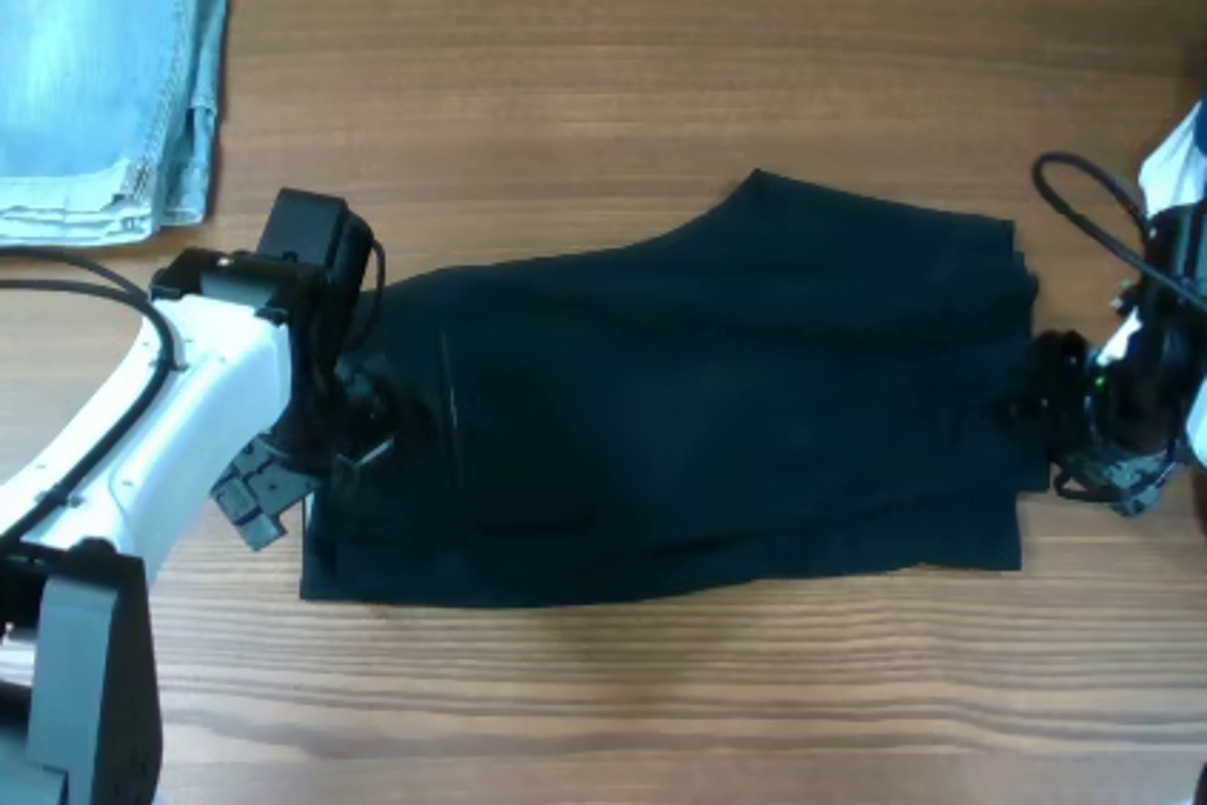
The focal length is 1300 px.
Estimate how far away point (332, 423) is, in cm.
74.0
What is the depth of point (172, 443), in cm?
51.9
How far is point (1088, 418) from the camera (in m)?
0.761
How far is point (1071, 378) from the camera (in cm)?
79.4
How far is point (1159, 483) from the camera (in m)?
0.789
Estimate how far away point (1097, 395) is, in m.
0.753
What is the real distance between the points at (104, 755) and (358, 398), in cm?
37.9
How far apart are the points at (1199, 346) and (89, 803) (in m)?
0.524
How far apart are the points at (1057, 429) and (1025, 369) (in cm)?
4.7
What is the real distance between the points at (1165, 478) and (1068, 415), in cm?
7.1
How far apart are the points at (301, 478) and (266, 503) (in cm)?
2.5
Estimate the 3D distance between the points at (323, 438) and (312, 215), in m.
0.126
